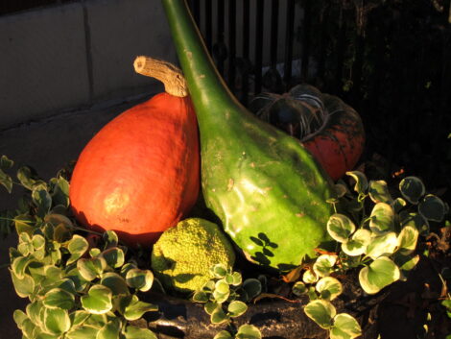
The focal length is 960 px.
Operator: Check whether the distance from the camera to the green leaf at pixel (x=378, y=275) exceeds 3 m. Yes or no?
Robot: No
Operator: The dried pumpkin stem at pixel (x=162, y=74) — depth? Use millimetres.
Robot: I'd estimate 1564 mm.
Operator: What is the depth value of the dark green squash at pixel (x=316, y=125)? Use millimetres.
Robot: That's 1802 mm.
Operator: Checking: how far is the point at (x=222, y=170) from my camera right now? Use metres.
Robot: It's 1.512 m away.
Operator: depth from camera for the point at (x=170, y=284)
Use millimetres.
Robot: I'd say 1479 mm.
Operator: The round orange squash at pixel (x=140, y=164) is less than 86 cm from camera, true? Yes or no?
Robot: No
